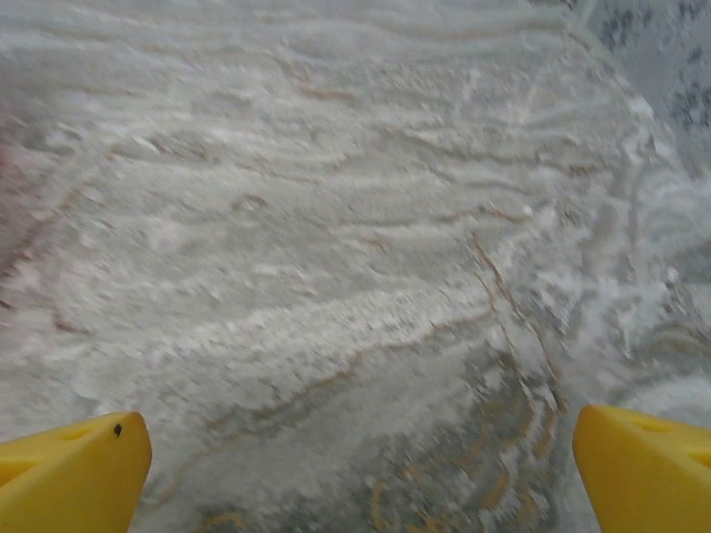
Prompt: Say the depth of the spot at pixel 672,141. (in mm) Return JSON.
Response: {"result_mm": 235}

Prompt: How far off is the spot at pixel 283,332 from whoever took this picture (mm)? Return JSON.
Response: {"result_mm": 152}

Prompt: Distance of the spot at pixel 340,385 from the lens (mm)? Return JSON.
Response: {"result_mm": 142}

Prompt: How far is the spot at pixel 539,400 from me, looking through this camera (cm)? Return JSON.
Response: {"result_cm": 14.3}

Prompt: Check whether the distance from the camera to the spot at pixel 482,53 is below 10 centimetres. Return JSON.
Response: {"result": false}

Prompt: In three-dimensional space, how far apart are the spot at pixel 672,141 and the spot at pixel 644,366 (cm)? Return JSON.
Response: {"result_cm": 15.0}

